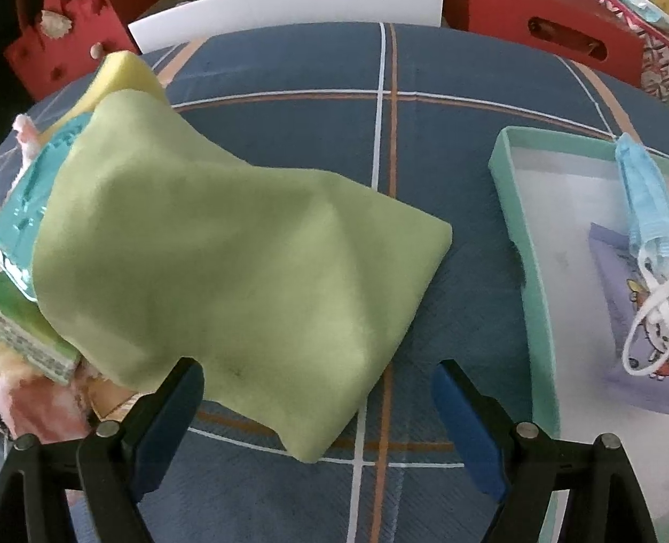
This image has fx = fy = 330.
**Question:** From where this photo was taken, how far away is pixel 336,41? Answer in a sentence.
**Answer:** Pixel 336,41 sits about 24.3 cm away.

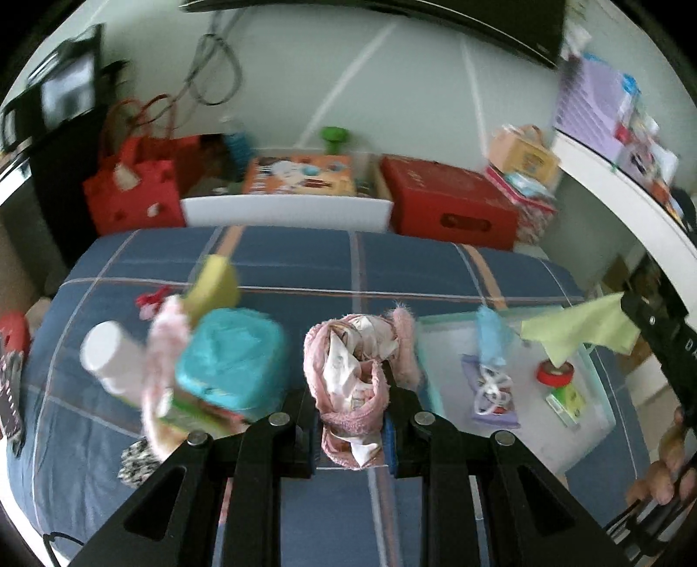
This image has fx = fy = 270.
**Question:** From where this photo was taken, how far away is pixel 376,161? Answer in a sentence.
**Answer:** Pixel 376,161 sits about 68.2 cm away.

